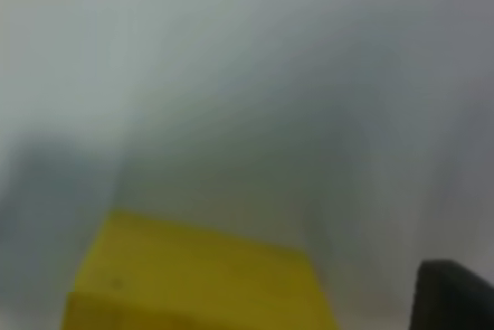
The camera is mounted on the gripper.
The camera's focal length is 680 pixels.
**Question:** What's the straight-line gap from fingertip to the yellow block?
**Answer:** 2.5 centimeters

